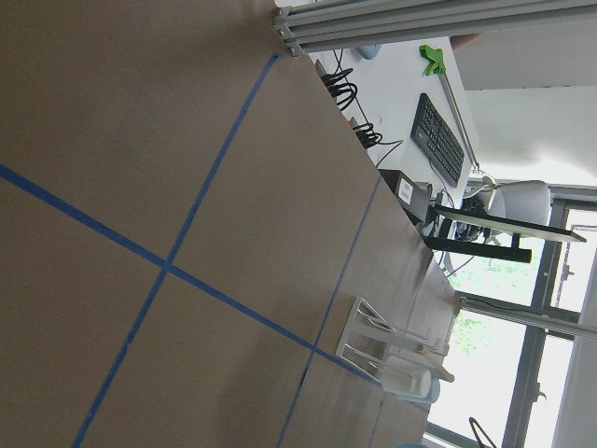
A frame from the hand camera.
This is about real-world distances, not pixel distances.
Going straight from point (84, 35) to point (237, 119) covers 0.219 metres.
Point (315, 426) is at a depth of 0.872 metres.
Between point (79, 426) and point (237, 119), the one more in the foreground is point (79, 426).
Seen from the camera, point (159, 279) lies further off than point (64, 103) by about 0.115 metres.
